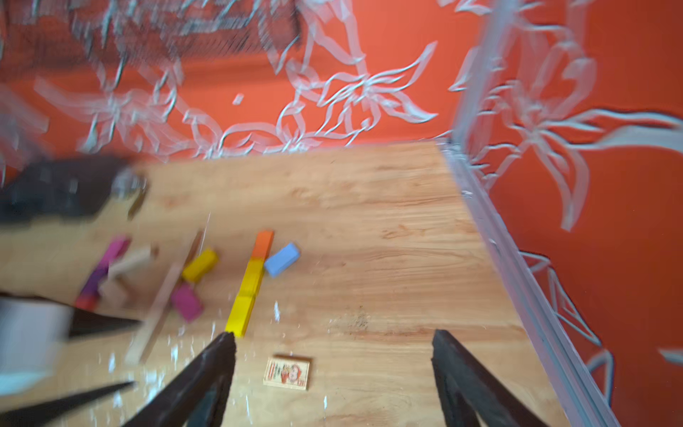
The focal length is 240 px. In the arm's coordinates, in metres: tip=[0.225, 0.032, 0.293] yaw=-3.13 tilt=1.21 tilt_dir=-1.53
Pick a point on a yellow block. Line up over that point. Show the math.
Yellow block: at (205, 261)
Spot straight below the gripper: (354, 413)
Error right in the image ≈ -0.266 m
Error up in the image ≈ 0.204 m
Image right, in the arm's axes = (cos(yaw), sin(yaw)) = (cos(-3.13), sin(-3.13)) = (-1.000, -0.012)
Image up, in the arm's axes = (-sin(yaw), cos(yaw)) = (0.012, -1.000)
Move = error right · image right + error up · image up = -0.266 · (-1.000, -0.012) + 0.204 · (0.012, -1.000) = (0.268, -0.201) m
Target = tip + move = (0.225, 0.032) + (0.268, -0.201) = (0.493, -0.169) m
Distance to move = √(0.268² + (-0.201)²) = 0.335 m
Lined up before the move (within 0.02 m)? 0.335 ≥ 0.02, so no
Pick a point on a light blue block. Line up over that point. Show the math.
Light blue block: at (276, 264)
Spot straight below the gripper: (354, 413)
Error right in the image ≈ -0.132 m
Error up in the image ≈ 0.197 m
Image right, in the arm's axes = (cos(yaw), sin(yaw)) = (cos(-3.13), sin(-3.13)) = (-1.000, -0.012)
Image up, in the arm's axes = (-sin(yaw), cos(yaw)) = (0.012, -1.000)
Move = error right · image right + error up · image up = -0.132 · (-1.000, -0.012) + 0.197 · (0.012, -1.000) = (0.134, -0.195) m
Target = tip + move = (0.225, 0.032) + (0.134, -0.195) = (0.359, -0.163) m
Distance to move = √(0.134² + (-0.195)²) = 0.237 m
Lined up before the move (within 0.02 m)? 0.237 ≥ 0.02, so no
